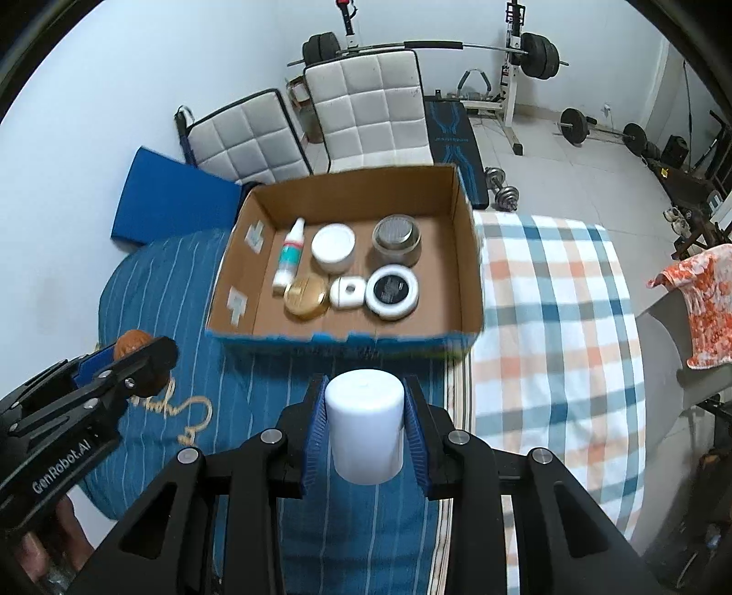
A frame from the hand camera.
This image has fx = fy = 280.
[request] Which is nearer to the camera, would you say: the box @ column 467, row 256 or the walnut @ column 133, row 346?
[reply] the walnut
[request] Give the 3D distance separating the surface at column 523, row 319 and the surface at column 344, row 499. Answer in cm.
[reply] about 34.6 cm
[request] What distance separates the surface at column 523, row 319 from the camera in cm?
[reply] about 35.1 cm
[request] I'd like the distance from the camera to the white cylindrical jar @ column 366, row 426. Answer in cm.
[reply] about 9.6 cm
[request] Estimate the distance between the camera and the checked blanket @ column 558, row 321. Answer in cm.
[reply] about 33.8 cm
[request] quick q: the surface at column 562, row 163 farther from cam than the surface at column 207, row 104? (yes/no)
[reply] yes
[request] Depth to the surface at column 390, row 170, please. Answer in cm.
[reply] about 36.8 cm
[request] Figure out whether the surface at column 344, row 499 or the surface at column 286, row 217 is nearer the camera.
[reply] the surface at column 344, row 499
